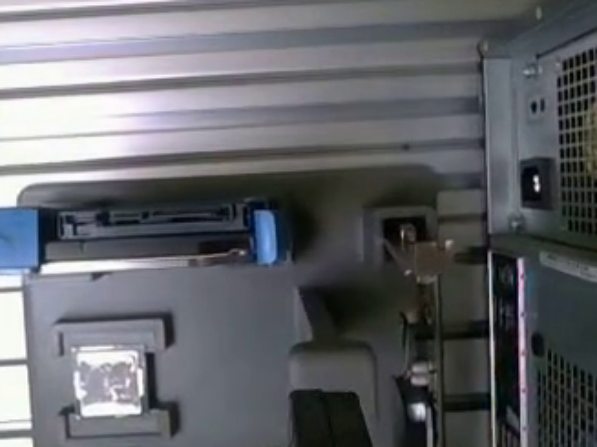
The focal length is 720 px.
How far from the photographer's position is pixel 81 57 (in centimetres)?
36.9

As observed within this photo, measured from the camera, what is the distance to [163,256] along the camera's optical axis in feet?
0.73

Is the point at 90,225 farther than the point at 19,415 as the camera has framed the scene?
No

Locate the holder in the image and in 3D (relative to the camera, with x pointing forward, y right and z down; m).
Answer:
(234, 322), at (0.373, -0.033, 0.051)

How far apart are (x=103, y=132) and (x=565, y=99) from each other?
8.81 inches

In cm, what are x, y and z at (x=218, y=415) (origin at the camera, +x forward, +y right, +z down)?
(37.5, -4.2, 10.0)

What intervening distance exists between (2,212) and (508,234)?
9.60 inches

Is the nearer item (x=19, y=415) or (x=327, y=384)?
(x=327, y=384)

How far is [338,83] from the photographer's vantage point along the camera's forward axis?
1.234ft

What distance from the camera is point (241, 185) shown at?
1.232 feet

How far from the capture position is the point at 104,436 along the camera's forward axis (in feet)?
1.20

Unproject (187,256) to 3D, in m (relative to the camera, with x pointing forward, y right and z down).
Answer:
(0.224, -0.035, 0.010)

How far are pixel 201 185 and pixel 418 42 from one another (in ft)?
0.44

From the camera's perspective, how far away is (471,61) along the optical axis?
1.242 ft

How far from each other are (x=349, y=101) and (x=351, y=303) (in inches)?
4.15

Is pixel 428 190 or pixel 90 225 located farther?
pixel 428 190

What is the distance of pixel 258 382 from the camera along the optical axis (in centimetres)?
37.5

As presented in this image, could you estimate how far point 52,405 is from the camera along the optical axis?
1.212ft
